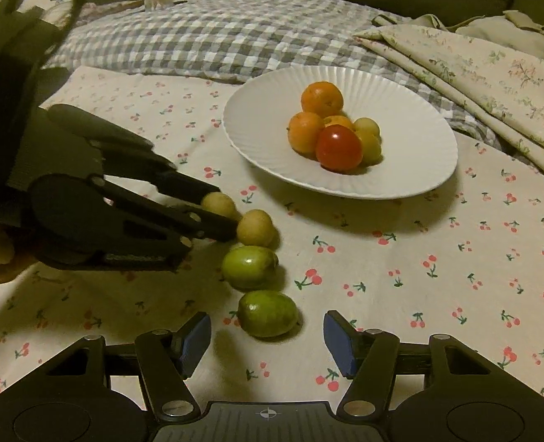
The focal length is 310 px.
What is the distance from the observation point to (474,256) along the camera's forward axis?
204 mm

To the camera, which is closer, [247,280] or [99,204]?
[99,204]

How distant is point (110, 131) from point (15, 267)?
108 millimetres

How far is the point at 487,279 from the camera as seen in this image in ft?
0.620

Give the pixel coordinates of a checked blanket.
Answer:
(207, 40)

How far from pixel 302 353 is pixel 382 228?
0.373 feet

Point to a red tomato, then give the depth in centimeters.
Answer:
[338, 147], 23.1 centimeters

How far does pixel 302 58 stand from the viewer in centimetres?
34.5

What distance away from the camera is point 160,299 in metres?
0.189

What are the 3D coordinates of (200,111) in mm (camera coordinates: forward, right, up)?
(335, -81, 127)

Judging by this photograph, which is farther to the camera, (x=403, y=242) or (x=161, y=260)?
(x=403, y=242)

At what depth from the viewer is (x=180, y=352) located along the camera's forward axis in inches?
3.33

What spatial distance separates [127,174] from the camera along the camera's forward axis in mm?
205

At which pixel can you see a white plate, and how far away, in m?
(413, 151), 0.256 m

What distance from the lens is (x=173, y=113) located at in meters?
0.337

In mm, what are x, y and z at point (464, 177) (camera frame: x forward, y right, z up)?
(260, 187, 46)

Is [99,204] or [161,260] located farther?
[161,260]

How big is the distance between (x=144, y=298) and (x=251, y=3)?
59.4 centimetres

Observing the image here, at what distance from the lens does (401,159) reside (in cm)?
25.3

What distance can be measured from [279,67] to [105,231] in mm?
310
